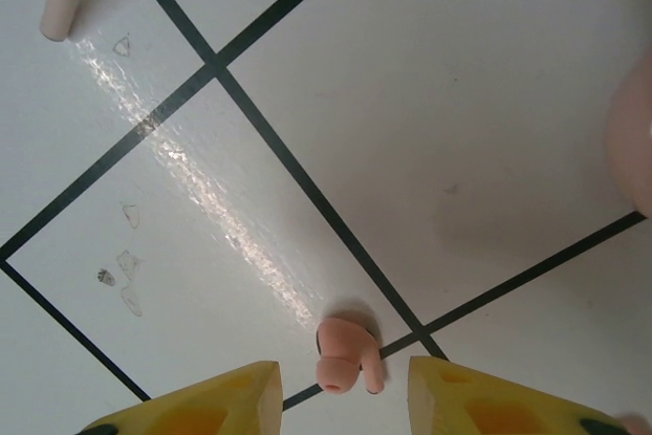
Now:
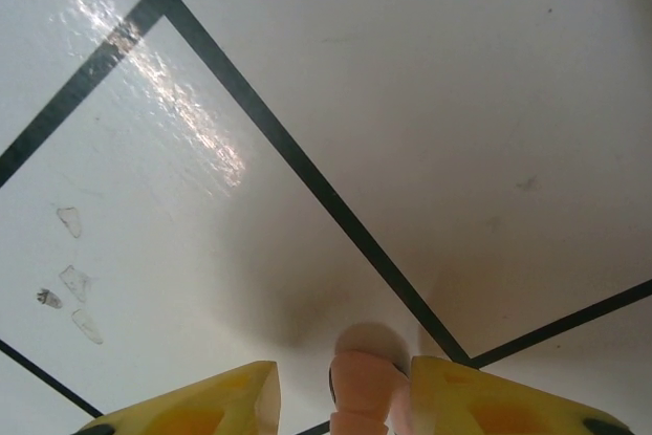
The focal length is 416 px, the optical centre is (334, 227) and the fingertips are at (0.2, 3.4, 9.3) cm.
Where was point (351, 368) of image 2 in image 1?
[333, 331]
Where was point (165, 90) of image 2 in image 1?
[211, 125]
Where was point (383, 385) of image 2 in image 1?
[357, 344]
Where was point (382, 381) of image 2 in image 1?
[356, 341]
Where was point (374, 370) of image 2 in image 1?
[351, 333]
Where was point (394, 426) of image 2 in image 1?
[365, 381]
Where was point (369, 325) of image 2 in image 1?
[348, 298]
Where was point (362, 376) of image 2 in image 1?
[341, 338]
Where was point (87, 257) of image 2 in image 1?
[140, 243]
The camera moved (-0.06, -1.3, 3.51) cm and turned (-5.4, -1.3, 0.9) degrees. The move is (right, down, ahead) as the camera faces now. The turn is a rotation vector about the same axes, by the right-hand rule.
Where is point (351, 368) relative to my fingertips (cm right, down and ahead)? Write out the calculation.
In image 1: (333, 331)
Lens distortion: small
With the camera's turn undone = (333, 331) rotated by (5.4, 1.3, -0.9) degrees = (344, 290)
Shift in y = 290 - 368 = -78 px
Pixels from centre = 290 - 227 = 63 px
Depth = (focal length · move down - pixels from centre · move ahead) / shift = (416 · (-1.3) - 63 · 3.51) / (-78) = (-540.8 - 221.13) / (-78) = -761.93 / (-78) = 9.8 cm
Right of the camera = (x - centre x) · depth / focal length = (351 - 334) · 9.8 / 416 = 0.4 cm
Down from the camera = (y - centre y) · depth / focal length = (368 - 227) · 9.8 / 416 = 3.3 cm
From the fingertips = (right, down, depth) - fingertips = (0.4, 3.3, 9.8) - (0.2, 3.4, 9.3) = (0.2, -0.1, 0.5) cm
Between the fingers? yes
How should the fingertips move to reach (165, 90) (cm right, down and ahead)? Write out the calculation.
In image 1: (211, 125)
Lens distortion: small
With the camera's turn undone = (211, 125) rotated by (5.4, 1.3, -0.9) degrees = (216, 85)
Shift in x = 216 - 165 = 51 px
Pixels from centre = 216 - 334 = -118 px
Depth = (focal length · move right - pixels from centre · move ahead) / shift = (416 · (-0.06) - (-118) · 3.51) / 51 = (-24.96 - (-414.18)) / 51 = 389.22 / 51 = 7.6 cm
Right of the camera = (x - centre x) · depth / focal length = (165 - 334) · 7.6 / 416 = -3.1 cm
Down from the camera = (y - centre y) · depth / focal length = (90 - 227) · 7.6 / 416 = -2.5 cm
From the fingertips = (right, down, depth) - fingertips = (-3.1, -2.5, 7.6) - (0.2, 3.4, 9.3) = (-3.3, -5.9, -1.7) cm
Between the fingers? no
